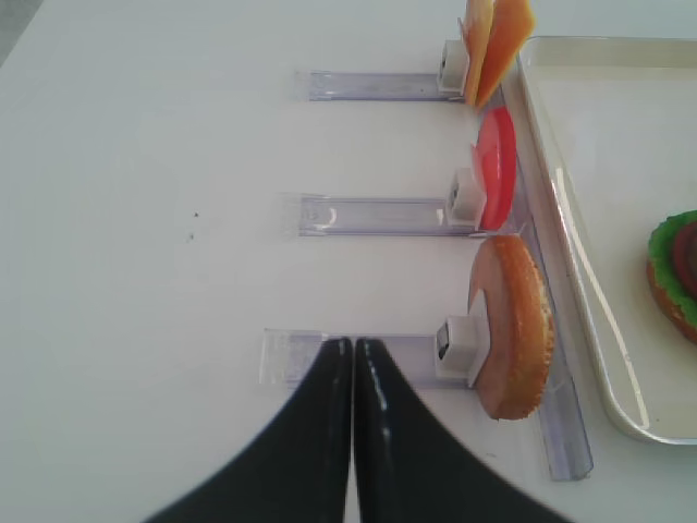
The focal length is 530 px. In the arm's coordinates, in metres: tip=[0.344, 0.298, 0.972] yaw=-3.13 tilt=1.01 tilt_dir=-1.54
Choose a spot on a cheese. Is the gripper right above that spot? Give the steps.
Cheese: at (514, 19)
Spot straight below the gripper: (361, 517)
Gap right in the picture ≈ 0.121 m
Gap up in the picture ≈ 0.318 m
Picture right, in the arm's axes = (cos(yaw), sin(yaw)) = (cos(-3.13), sin(-3.13)) = (-1.000, -0.012)
Picture up, in the arm's axes = (-sin(yaw), cos(yaw)) = (0.012, -1.000)
Move = gap right × picture right + gap up × picture up = 0.121 × (-1.000, -0.012) + 0.318 × (0.012, -1.000) = (-0.117, -0.319) m
New position = tip + move = (0.344, 0.298) + (-0.117, -0.319) = (0.227, -0.021) m
Distance to move = √((-0.117)² + (-0.319)²) = 0.340 m
Lined up (within 0.02 m)? 0.340 ≥ 0.02, so no
